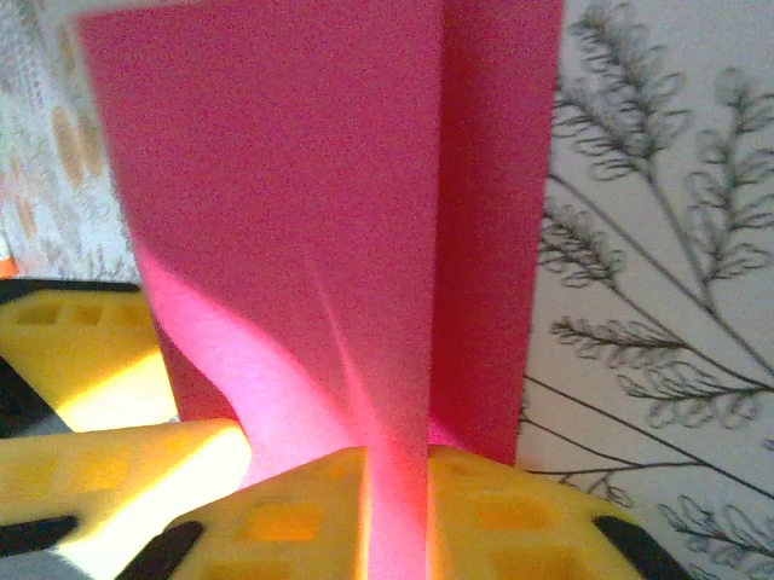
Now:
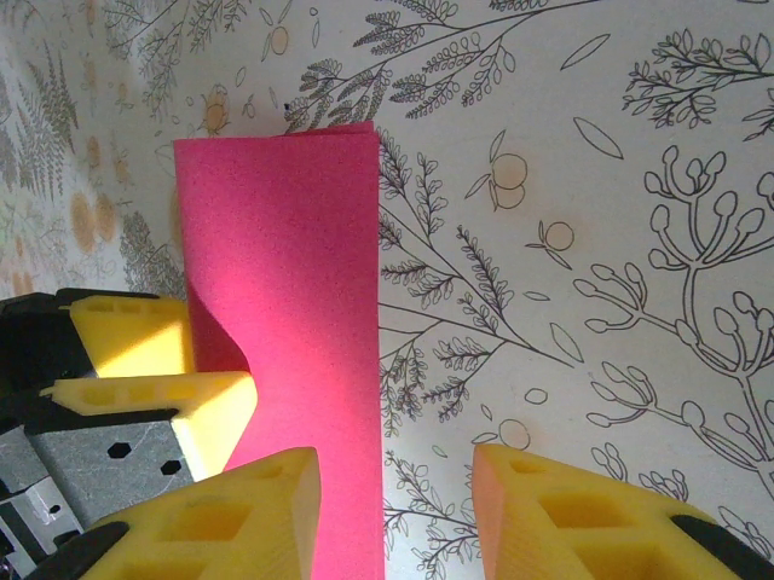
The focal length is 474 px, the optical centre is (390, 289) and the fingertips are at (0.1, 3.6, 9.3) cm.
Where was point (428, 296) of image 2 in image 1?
[673, 407]
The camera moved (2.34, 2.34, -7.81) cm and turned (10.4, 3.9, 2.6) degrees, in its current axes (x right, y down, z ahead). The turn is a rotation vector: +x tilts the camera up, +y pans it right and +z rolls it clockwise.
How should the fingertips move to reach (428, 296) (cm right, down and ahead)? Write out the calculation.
Match in image 1: (673, 407)
Lens distortion: small
With the camera's turn undone = (673, 407) rotated by (-10.4, -3.9, -2.6) degrees = (653, 484)
Parallax in x = 653 − 428 = 225 px
Pixels from centre = 653 − 390 = 263 px
Depth = (focal length × move right − pixels from centre × move ahead) ÷ parallax = (474 × 2.34 − 263 × (-7.81)) ÷ 225 = (1109.16 − (-2054.03)) ÷ 225 = 3163.19 ÷ 225 = 14.1 cm
Right of the camera = (x − centre x) × depth ÷ focal length = (428 − 390) × 14.1 ÷ 474 = 1.1 cm
Down from the camera = (y − centre y) × depth ÷ focal length = (296 − 289) × 14.1 ÷ 474 = 0.2 cm
From the fingertips = (right, down, depth) − fingertips = (1.1, 0.2, 14.1) − (0.1, 3.6, 9.3) = (1.0, -3.4, 4.8) cm
Is that point where the fingertips would close? no
